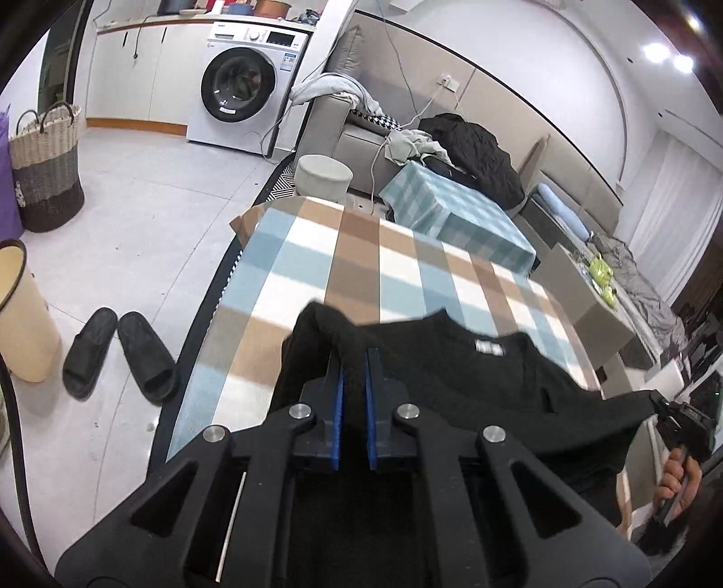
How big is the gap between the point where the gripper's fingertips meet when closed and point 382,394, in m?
0.044

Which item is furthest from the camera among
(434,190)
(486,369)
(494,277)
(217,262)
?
(434,190)

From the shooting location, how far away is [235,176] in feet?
4.780

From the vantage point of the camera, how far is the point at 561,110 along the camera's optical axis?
2035mm

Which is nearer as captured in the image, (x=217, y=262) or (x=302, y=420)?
(x=302, y=420)

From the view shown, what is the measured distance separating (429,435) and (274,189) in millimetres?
1559

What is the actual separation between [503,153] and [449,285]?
178.0cm

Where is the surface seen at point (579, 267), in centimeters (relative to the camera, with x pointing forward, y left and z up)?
(87.2, -94.2, 6.3)

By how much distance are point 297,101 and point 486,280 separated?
139.9 cm

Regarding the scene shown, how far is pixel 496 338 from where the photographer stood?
1.227ft

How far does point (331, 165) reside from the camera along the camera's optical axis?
1445mm

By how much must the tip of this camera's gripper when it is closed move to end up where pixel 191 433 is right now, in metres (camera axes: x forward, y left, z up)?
(0.031, 0.124, -0.081)

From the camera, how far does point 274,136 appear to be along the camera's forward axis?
5.480 ft

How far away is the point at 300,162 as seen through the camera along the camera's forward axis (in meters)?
1.357

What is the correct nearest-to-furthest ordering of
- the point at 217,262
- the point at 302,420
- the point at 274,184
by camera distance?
the point at 302,420 → the point at 217,262 → the point at 274,184

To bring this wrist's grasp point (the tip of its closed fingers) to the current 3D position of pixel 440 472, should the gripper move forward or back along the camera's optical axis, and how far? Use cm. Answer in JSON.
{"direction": "back", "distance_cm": 7.9}

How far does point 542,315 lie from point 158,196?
157.6 centimetres

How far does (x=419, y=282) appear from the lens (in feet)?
1.332

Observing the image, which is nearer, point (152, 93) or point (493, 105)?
point (152, 93)

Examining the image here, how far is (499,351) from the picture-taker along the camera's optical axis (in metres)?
0.354

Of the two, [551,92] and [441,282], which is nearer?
[441,282]

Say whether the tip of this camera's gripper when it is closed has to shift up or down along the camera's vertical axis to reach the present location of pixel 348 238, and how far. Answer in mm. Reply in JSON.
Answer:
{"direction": "up", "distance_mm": 103}

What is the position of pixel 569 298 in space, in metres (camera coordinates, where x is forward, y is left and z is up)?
(0.812, -0.811, -0.059)

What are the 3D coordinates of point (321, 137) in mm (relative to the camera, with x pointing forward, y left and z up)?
(1442, 191, 842)

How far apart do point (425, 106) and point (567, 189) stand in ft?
7.164

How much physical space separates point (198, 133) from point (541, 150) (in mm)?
3367

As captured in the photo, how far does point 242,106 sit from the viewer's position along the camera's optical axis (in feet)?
4.661
